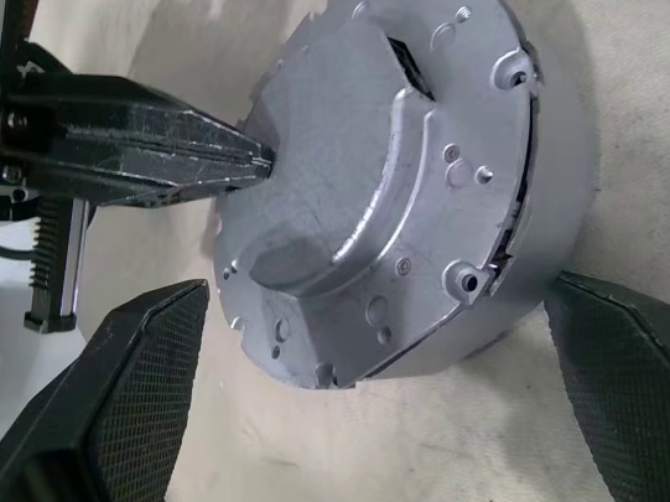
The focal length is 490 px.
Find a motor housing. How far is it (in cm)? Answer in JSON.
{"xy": [522, 221], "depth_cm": 7.8}
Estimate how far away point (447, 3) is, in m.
0.092
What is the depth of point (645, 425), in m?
0.067
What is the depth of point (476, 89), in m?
0.085
